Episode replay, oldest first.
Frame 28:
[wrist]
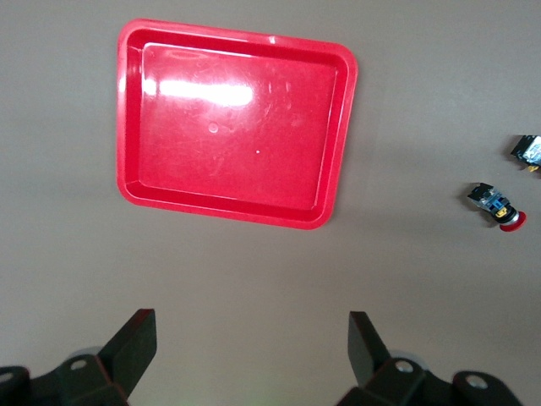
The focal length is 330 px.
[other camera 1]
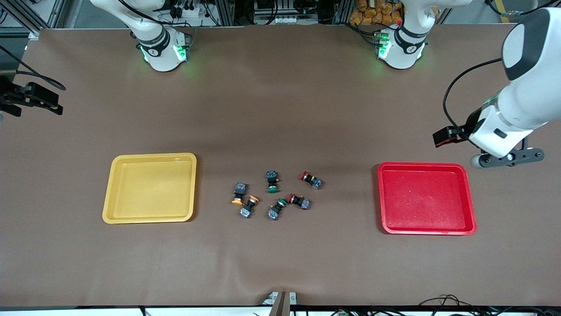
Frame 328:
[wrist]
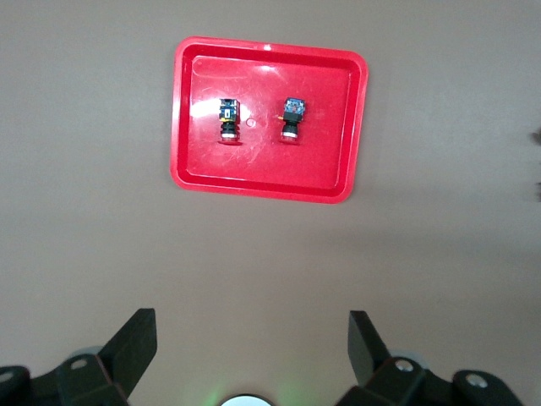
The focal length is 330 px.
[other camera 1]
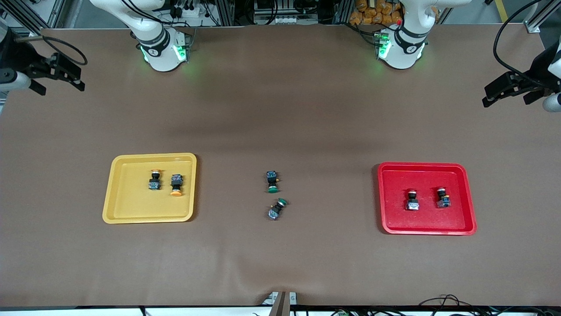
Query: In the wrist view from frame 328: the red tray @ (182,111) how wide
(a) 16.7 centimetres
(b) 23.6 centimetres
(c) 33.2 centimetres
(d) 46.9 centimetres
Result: (c)
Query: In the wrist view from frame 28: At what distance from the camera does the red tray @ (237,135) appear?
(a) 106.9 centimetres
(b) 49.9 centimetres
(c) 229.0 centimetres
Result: (b)
